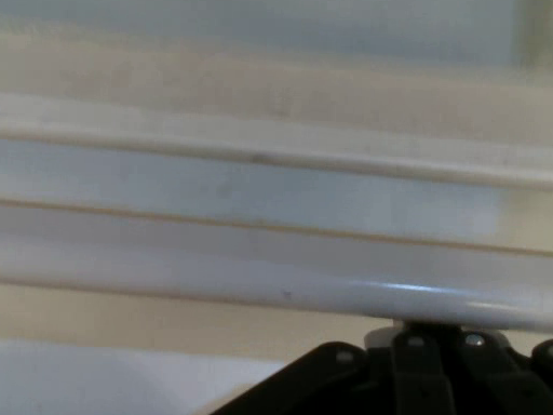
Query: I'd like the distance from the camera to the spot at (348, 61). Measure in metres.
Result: 0.312 metres
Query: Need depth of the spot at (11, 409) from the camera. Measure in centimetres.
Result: 28.2 centimetres
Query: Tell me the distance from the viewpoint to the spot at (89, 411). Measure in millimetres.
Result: 281 millimetres
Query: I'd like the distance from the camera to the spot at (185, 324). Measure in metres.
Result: 0.291 metres
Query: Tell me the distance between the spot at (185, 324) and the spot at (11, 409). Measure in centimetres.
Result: 7.9 centimetres
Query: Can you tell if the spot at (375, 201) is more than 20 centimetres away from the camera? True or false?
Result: True
